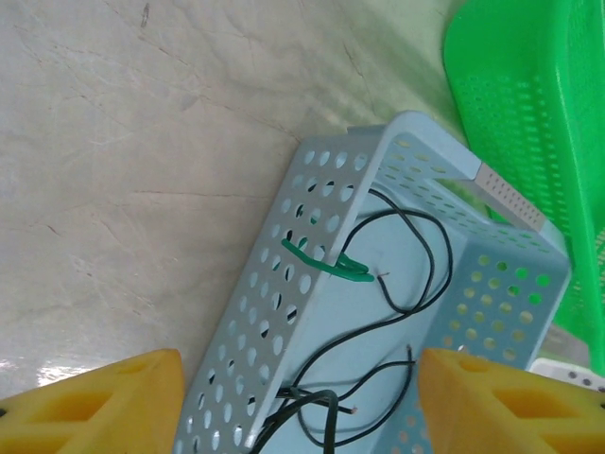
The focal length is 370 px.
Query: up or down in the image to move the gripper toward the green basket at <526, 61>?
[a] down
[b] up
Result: b
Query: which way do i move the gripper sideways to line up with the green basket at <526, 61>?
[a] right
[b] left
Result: a
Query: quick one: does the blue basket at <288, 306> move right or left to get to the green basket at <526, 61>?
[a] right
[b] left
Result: a
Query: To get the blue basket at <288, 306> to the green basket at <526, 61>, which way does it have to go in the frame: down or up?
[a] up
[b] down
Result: a
